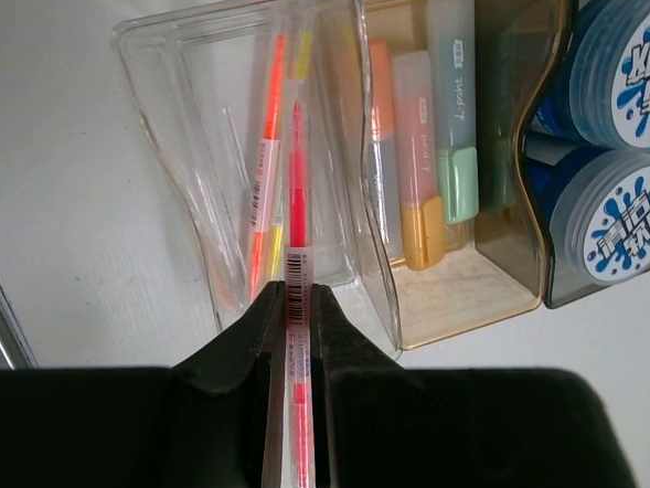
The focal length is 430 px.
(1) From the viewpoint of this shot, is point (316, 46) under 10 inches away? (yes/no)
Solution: Yes
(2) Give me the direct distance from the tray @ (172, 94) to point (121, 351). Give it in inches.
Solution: 5.8 inches
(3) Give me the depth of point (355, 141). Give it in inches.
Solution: 8.5 inches
